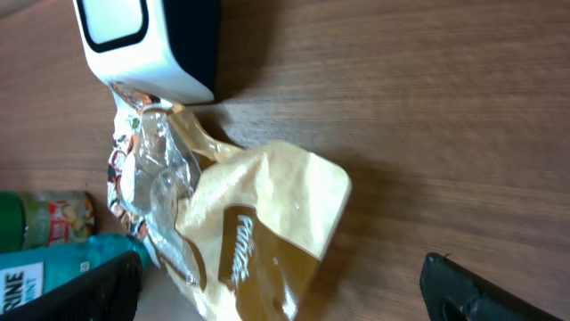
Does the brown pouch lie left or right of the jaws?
left
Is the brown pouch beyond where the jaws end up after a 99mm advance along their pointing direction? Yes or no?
no
